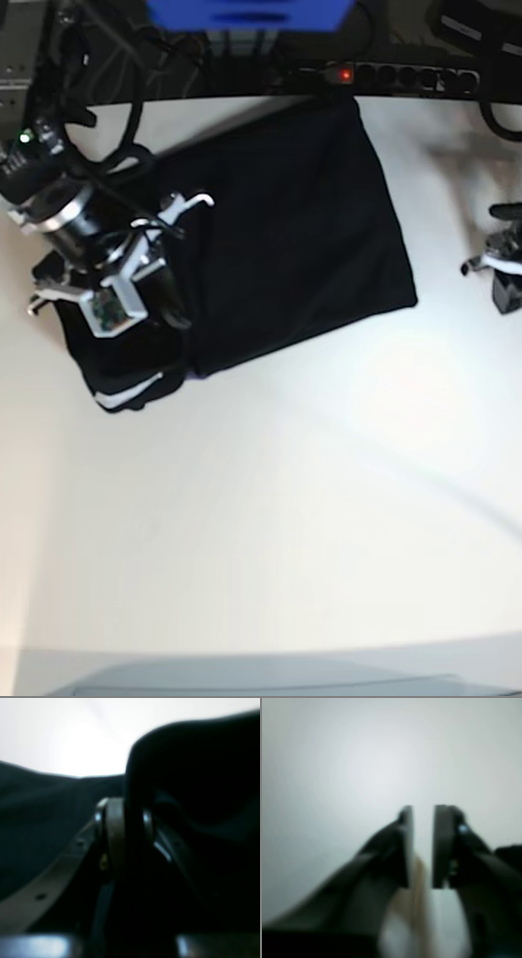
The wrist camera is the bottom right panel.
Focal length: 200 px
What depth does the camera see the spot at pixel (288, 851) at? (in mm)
About 149 mm
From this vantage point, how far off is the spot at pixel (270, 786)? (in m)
About 0.155 m
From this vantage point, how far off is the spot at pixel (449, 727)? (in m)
About 0.178 m
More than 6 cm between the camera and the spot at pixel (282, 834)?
Yep
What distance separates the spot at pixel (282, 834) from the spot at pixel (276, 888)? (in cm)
About 3.7 cm
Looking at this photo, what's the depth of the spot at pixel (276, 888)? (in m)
About 0.144 m
